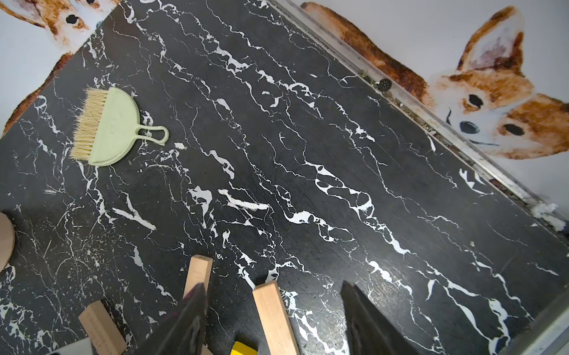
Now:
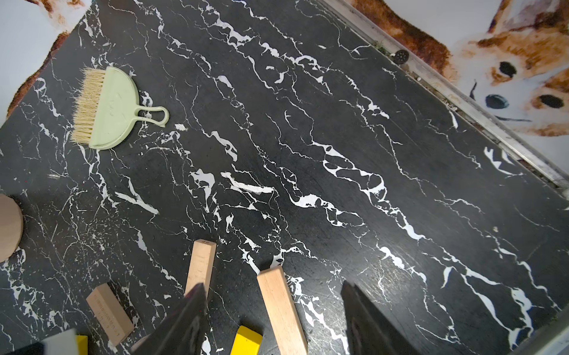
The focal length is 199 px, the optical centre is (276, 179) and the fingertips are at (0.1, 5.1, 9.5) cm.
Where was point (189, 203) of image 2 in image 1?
[186, 219]
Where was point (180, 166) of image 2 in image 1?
[179, 183]
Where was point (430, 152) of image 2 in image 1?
[412, 173]
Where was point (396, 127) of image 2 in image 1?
[381, 150]
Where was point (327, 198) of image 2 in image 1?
[319, 214]
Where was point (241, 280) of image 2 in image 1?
[236, 295]
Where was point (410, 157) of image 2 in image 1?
[395, 177]
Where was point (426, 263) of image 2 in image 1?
[411, 276]
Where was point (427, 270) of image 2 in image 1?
[413, 283]
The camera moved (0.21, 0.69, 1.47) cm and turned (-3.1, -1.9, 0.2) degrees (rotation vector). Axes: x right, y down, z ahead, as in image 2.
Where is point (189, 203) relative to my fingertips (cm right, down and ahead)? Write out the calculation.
In image 1: (186, 219)
Lens distortion: small
Corrected for the turn = (186, 219) rotated by (3.1, 1.9, -0.2) degrees = (195, 208)
Parallax in x = 195 − 189 = 6 px, too small to triangulate
Estimated depth ≈ 27.3 cm
Right of the camera ≈ -11.9 cm
Down from the camera ≈ 3.0 cm
From the fingertips = (right, down, depth) − fingertips = (-11.9, 3.0, 27.3) − (0.1, 5.1, 9.5) = (-12.0, -2.1, 17.8) cm
If I closed now, would that point be between the fingertips? no
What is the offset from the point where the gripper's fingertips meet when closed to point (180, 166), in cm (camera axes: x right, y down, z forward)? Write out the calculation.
In image 1: (179, 183)
Lens distortion: small
Corrected for the turn = (179, 183) rotated by (3.1, 1.9, -0.2) degrees = (187, 173)
Parallax in x = 187 − 180 = 7 px, too small to triangulate
Estimated depth ≈ 27.9 cm
Right of the camera = (x − centre x) × depth ÷ focal length = (180 − 276) × 27.9 ÷ 199 = -13.5 cm
Down from the camera = (y − centre y) × depth ÷ focal length = (166 − 179) × 27.9 ÷ 199 = -1.8 cm
From the fingertips = (right, down, depth) − fingertips = (-13.5, -1.8, 27.9) − (0.1, 5.1, 9.5) = (-13.6, -6.9, 18.4) cm
If I closed now, would that point be between the fingertips? no
